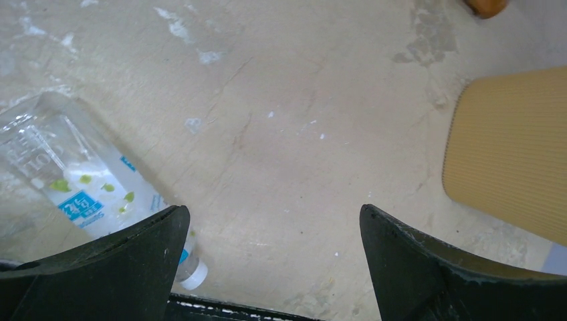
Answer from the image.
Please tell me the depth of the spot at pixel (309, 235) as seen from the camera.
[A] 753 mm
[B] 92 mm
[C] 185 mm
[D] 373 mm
D
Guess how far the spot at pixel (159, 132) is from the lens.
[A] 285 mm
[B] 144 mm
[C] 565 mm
A
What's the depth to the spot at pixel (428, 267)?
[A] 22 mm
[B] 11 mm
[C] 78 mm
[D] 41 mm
C
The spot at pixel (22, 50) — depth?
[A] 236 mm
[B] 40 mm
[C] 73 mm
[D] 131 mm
A
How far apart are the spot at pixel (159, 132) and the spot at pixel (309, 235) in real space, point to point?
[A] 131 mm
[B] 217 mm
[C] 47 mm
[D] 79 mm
B
